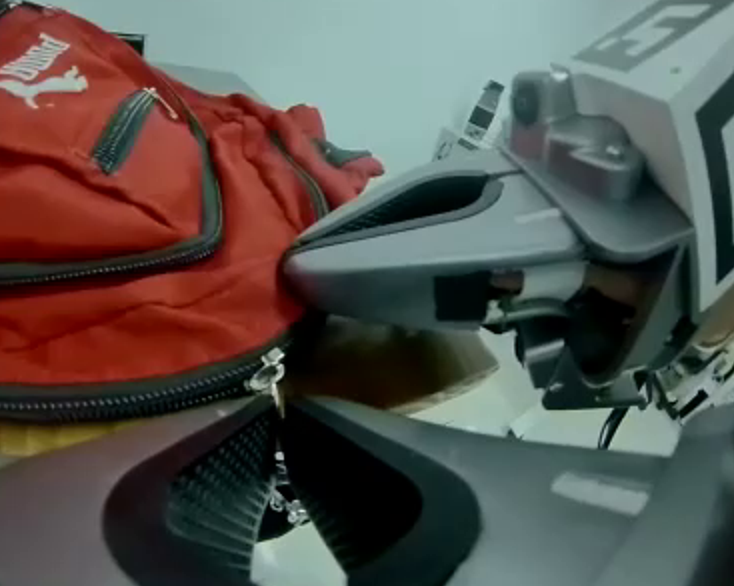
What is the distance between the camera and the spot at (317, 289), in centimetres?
11.1 centimetres
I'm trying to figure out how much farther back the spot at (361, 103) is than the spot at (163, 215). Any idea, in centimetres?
90.8 centimetres
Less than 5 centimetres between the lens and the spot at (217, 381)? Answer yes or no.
no
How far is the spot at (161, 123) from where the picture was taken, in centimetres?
13.9 centimetres
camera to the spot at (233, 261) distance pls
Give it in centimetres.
13.7 centimetres
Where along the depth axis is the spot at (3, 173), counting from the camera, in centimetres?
5.3 centimetres
